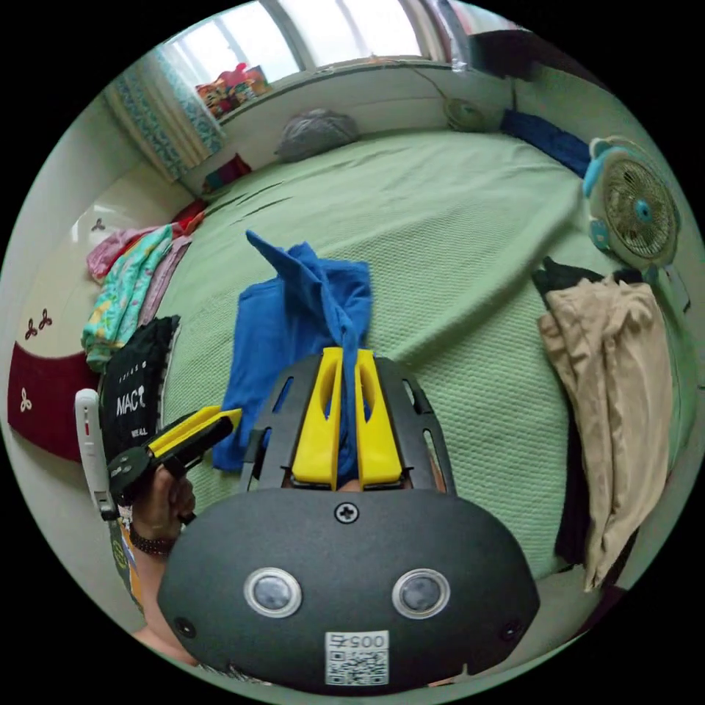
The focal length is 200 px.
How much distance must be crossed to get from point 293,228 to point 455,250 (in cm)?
33.9

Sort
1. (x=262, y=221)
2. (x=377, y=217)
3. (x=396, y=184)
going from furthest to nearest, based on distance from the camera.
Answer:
(x=262, y=221) → (x=396, y=184) → (x=377, y=217)

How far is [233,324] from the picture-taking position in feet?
1.031

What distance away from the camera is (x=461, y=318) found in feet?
0.691

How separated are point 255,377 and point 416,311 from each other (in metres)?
0.227

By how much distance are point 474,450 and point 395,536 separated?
182 millimetres

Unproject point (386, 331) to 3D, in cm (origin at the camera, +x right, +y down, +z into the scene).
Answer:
(3.9, -3.0, 24.5)

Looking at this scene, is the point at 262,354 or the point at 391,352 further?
the point at 262,354

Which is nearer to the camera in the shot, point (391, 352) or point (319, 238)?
point (391, 352)

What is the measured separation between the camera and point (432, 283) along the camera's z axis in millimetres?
254

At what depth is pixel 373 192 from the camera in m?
0.388

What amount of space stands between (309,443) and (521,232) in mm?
413

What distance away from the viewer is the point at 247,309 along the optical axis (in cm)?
29.7

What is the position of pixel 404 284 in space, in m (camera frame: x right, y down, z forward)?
(0.069, -0.099, 0.269)

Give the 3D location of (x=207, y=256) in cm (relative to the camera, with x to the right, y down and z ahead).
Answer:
(-45.5, -30.7, 49.5)

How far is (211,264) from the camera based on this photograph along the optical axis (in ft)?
1.503

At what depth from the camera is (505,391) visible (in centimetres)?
18.0

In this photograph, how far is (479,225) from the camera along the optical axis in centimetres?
26.6

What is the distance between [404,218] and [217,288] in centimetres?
41.2

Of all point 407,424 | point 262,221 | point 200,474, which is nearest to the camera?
point 407,424

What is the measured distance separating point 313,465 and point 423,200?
1.516ft

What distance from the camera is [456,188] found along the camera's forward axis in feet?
1.072

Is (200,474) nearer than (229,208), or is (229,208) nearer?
(200,474)
